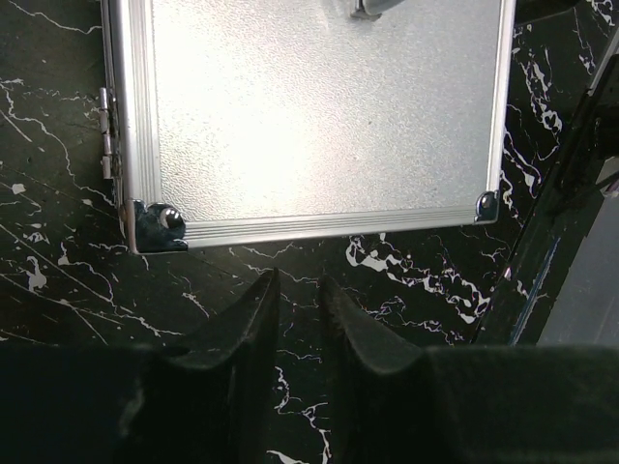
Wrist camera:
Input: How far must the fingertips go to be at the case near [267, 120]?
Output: 6.3 centimeters.
